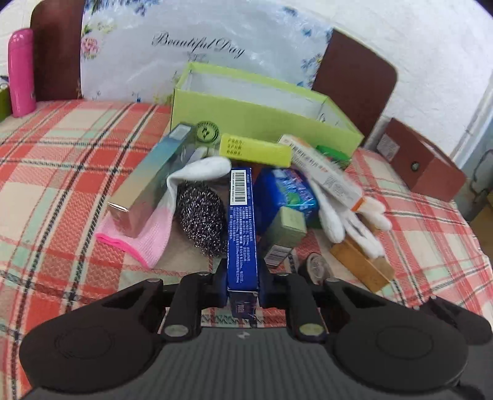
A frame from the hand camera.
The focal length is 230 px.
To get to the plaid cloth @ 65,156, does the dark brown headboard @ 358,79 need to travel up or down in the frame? Down
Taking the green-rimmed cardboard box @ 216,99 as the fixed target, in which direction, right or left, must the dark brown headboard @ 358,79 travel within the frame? Left
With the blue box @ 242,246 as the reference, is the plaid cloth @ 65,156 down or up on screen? Up
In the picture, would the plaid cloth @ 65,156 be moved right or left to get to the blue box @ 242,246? Right
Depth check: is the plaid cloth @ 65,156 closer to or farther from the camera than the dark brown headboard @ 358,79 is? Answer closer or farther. Closer
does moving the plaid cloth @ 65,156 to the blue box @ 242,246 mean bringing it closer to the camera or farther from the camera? Closer
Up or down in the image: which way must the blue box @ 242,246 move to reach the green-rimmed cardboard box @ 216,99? Up
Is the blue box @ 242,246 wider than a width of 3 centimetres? No
